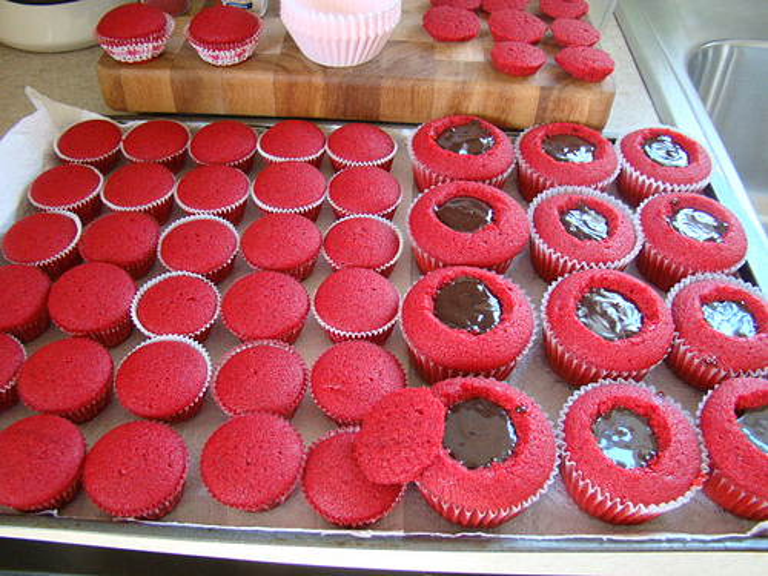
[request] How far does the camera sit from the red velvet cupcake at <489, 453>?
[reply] 451 millimeters
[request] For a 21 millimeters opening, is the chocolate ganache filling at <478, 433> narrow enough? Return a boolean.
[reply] false
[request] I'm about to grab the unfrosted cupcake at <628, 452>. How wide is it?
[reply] 73 millimeters
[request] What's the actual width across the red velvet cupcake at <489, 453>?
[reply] 67 millimeters
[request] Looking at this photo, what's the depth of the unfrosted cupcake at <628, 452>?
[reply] 457 millimeters
